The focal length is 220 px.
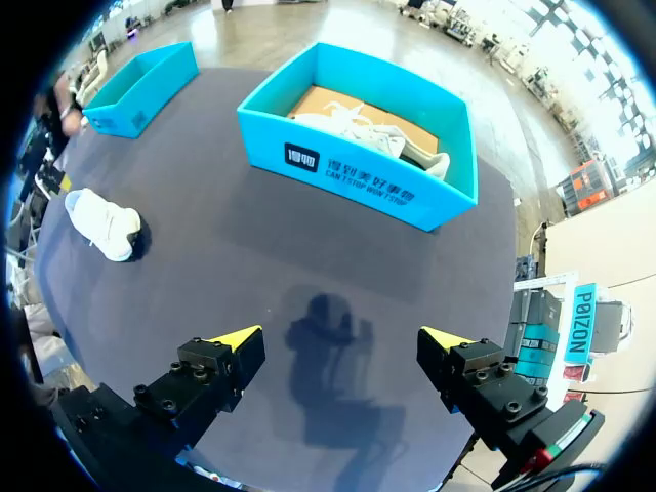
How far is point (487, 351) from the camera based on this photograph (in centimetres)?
6.9

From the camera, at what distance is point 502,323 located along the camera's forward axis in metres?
0.401

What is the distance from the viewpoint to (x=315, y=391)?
29.8 centimetres

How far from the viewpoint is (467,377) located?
62mm

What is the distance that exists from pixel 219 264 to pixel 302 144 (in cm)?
22.8

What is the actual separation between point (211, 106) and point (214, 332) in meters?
0.514

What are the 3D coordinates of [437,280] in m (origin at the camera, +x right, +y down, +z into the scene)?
(0.181, 0.054, 0.383)

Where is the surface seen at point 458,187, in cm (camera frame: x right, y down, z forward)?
(20.1, -11.2, 32.3)

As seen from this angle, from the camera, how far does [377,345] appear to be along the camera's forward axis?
335 millimetres

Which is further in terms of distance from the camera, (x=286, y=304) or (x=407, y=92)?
(x=407, y=92)

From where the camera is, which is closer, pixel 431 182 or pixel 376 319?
pixel 431 182

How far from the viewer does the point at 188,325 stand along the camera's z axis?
0.277 metres

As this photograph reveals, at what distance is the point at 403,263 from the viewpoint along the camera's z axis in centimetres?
37.6

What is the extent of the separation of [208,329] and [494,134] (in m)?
3.104

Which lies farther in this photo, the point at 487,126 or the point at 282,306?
the point at 487,126

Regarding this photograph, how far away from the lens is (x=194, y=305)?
0.287 m

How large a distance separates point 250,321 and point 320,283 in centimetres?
12.8
